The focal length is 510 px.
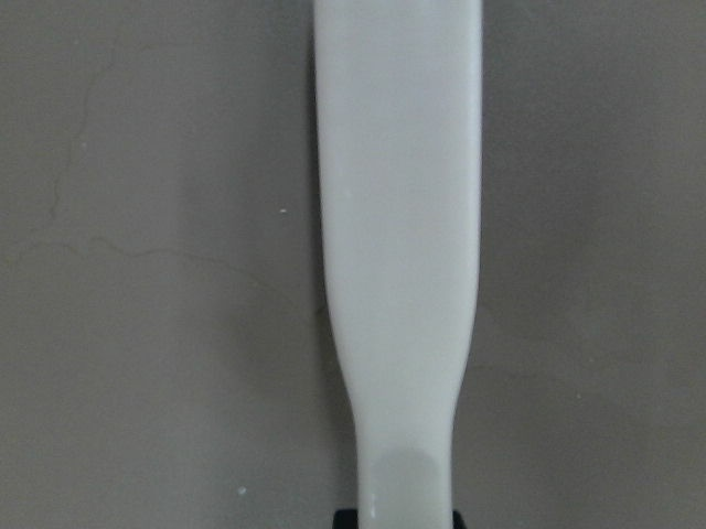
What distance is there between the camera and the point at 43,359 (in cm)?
18.4

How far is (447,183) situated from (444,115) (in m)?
0.02

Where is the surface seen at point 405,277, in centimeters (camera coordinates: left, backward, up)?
(-1.2, -12.3, -0.3)

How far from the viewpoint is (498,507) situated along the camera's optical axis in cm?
18.8

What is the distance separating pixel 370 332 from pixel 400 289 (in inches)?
0.52

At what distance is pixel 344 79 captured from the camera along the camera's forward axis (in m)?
0.12

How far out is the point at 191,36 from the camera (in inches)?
6.71

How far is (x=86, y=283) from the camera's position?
0.18 m

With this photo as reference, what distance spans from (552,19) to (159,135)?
138mm

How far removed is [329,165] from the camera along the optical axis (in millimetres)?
126

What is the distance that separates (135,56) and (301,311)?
4.06 inches

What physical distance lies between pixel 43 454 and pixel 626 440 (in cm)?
21.4

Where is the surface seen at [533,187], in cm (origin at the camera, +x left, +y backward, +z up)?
(-6.2, -17.6, 2.6)

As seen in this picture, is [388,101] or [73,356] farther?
[73,356]

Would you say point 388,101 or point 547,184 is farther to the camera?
point 547,184

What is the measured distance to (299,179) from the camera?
0.577 ft

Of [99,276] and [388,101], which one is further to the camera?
[99,276]

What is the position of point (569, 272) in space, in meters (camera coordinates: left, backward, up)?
(-0.076, -0.179, -0.003)

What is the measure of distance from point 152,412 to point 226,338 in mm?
39

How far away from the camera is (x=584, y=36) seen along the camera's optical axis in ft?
0.56

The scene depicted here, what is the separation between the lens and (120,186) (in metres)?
0.18
